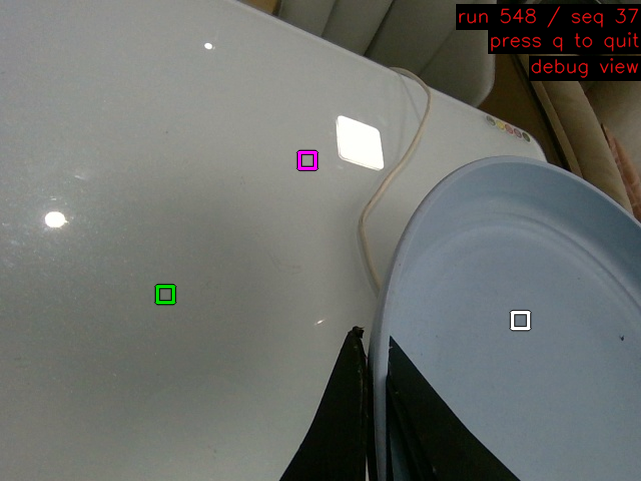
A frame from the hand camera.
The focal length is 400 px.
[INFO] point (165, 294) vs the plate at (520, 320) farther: point (165, 294)
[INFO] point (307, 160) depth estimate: 48.7 cm
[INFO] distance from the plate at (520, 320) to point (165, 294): 27.7 cm
